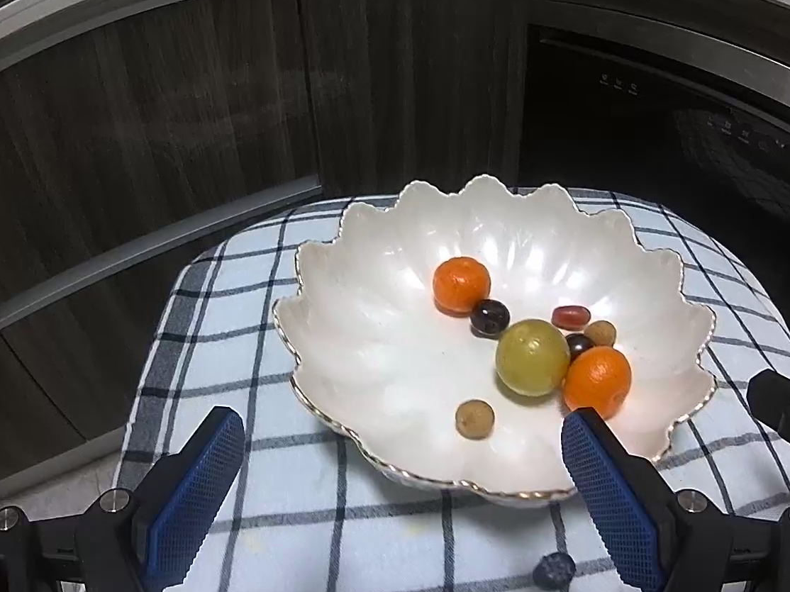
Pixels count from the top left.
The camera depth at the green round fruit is 24.5 centimeters.
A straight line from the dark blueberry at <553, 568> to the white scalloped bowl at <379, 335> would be 19.8 centimeters long.
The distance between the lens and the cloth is 18.6 centimeters.
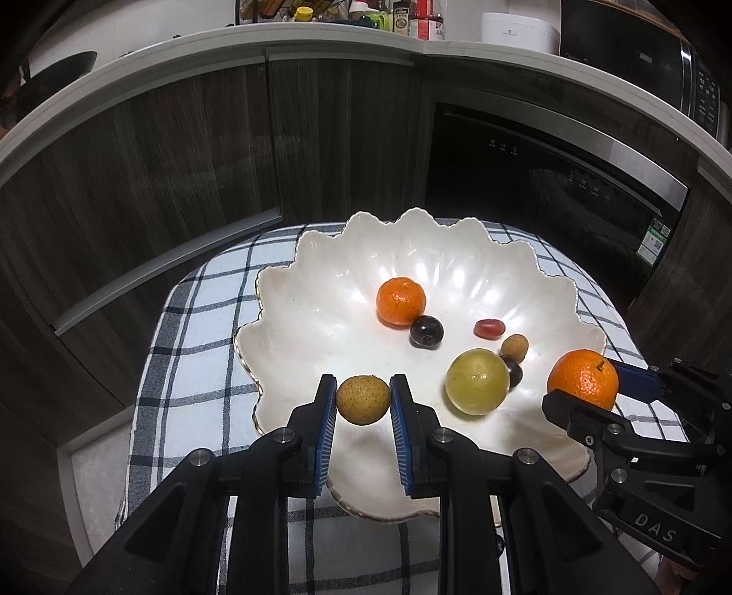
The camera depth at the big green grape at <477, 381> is 16.8 centimeters.
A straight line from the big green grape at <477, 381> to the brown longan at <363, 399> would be 9.8 centimeters long.
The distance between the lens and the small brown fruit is 21.0 centimeters.
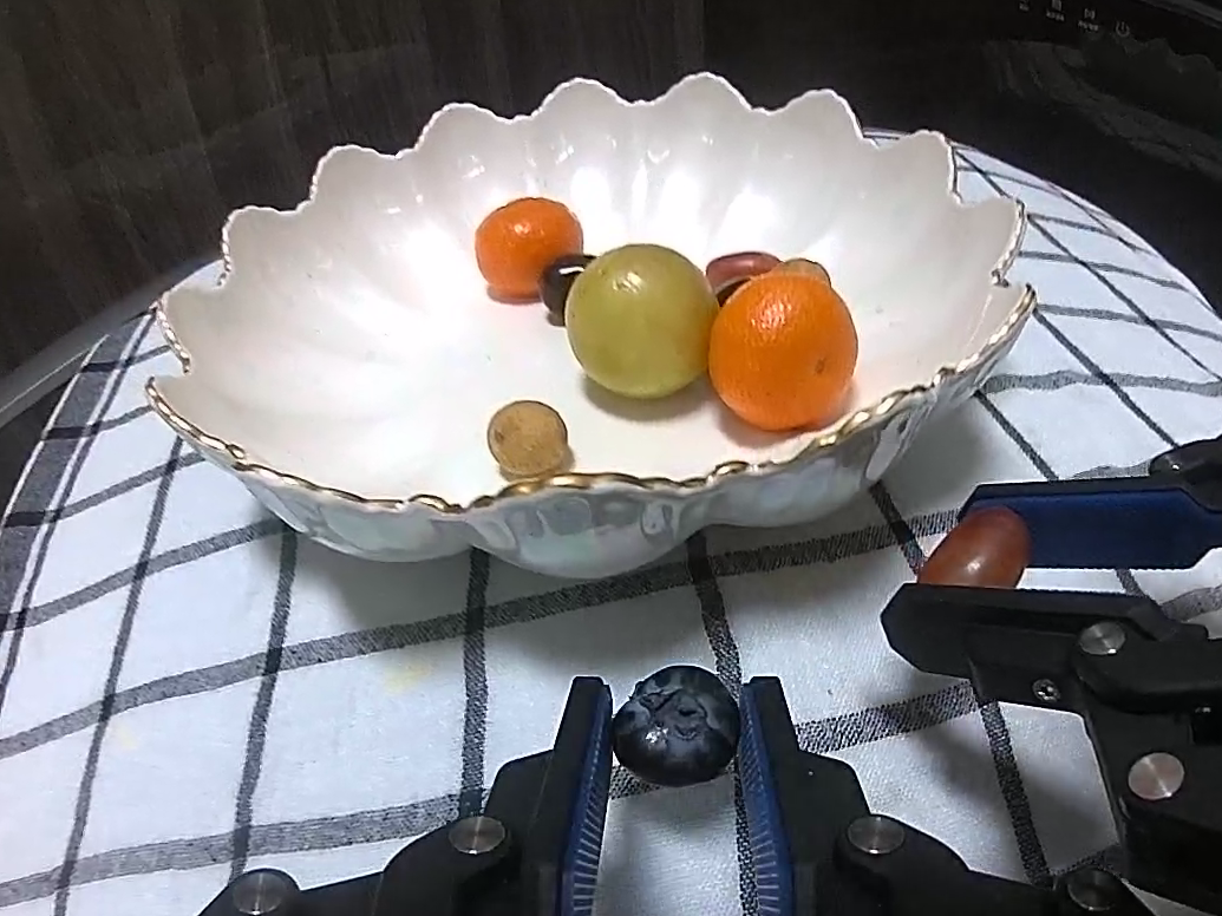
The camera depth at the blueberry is 11.3 centimeters.
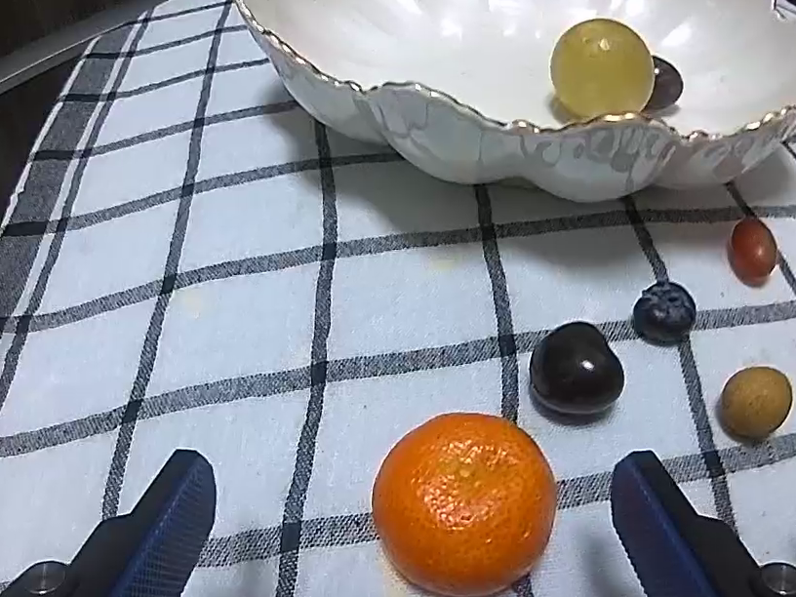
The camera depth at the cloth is 21.3 centimeters.
